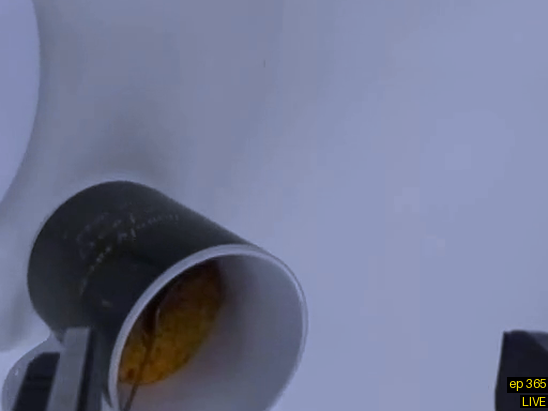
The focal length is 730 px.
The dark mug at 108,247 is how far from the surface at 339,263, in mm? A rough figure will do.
192 millimeters
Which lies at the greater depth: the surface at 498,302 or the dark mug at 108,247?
The surface at 498,302
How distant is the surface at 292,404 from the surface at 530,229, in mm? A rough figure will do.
213 millimeters
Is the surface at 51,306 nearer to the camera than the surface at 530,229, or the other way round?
The surface at 51,306
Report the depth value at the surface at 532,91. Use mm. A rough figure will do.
500 millimeters
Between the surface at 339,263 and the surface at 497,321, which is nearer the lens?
The surface at 339,263
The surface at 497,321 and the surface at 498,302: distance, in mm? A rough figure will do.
17 millimeters
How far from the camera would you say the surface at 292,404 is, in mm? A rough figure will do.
457 millimeters
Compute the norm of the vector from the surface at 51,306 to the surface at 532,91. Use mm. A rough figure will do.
339 millimeters
